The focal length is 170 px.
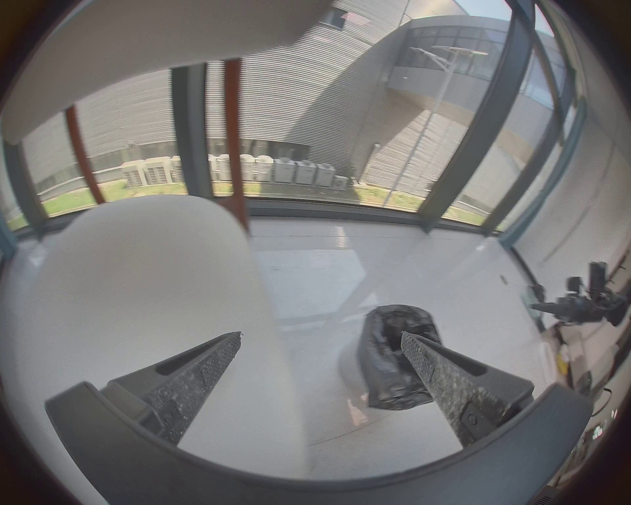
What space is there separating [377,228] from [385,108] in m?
0.67

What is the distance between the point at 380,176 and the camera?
92.8 cm

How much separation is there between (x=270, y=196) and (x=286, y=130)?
34.5 cm

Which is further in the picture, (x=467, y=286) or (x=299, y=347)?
(x=467, y=286)

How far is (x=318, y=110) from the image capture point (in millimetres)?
587

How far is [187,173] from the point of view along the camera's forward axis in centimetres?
50.1

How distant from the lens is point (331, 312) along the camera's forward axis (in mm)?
617

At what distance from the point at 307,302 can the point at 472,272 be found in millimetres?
1405

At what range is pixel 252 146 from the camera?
25.38 inches

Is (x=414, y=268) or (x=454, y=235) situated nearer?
(x=414, y=268)

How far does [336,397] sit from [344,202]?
97.0cm

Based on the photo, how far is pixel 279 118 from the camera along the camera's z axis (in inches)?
22.95

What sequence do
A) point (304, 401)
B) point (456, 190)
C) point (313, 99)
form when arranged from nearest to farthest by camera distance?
point (304, 401) → point (313, 99) → point (456, 190)

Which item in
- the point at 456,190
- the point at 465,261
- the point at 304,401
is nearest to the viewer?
the point at 304,401

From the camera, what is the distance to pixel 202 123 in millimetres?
436

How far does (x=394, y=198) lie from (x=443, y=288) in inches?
26.51

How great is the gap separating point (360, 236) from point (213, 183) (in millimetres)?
809

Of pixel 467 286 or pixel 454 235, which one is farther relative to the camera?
pixel 454 235

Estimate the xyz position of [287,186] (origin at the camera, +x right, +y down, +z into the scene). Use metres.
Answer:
(-0.144, -0.344, 0.852)

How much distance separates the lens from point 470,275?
1053 millimetres

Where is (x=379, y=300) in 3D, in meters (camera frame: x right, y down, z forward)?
(0.282, 0.210, 0.707)

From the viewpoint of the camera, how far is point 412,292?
2.582ft

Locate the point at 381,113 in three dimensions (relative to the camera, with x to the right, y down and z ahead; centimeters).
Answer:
(31.0, -65.2, 63.3)
